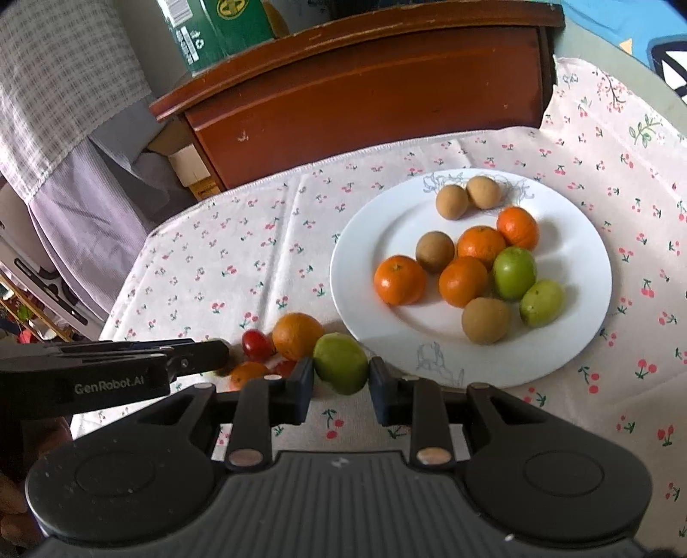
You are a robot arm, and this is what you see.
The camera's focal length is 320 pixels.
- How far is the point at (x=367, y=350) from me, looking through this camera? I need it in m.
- Looks like 0.186 m.
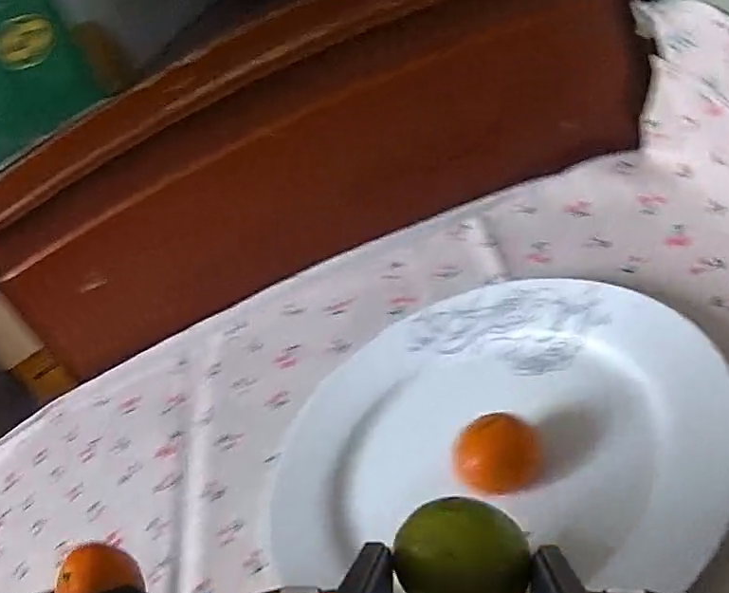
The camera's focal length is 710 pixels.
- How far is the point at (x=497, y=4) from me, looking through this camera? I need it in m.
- Looks like 0.367 m.
